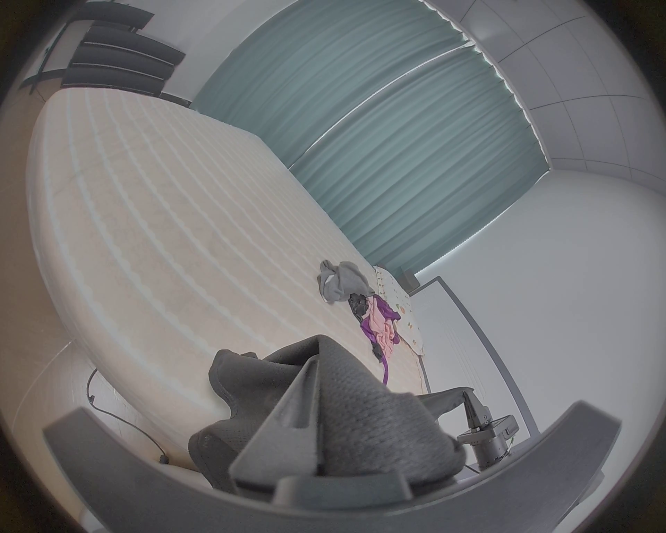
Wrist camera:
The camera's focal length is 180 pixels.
more distant of the spot at pixel (441, 172) / the spot at pixel (186, 330) = spot at pixel (441, 172)
camera distance difference the spot at pixel (489, 247) vs the spot at pixel (434, 372) (m) = 0.40
the spot at pixel (186, 330) distance from the spot at pixel (489, 247) (m) = 1.98
distance from camera to the spot at pixel (377, 232) (m) = 1.78
front-most of the spot at pixel (229, 233), the spot at pixel (478, 141) = spot at pixel (229, 233)
straight-line distance the spot at pixel (441, 172) to the spot at pixel (229, 233) (m) = 1.84
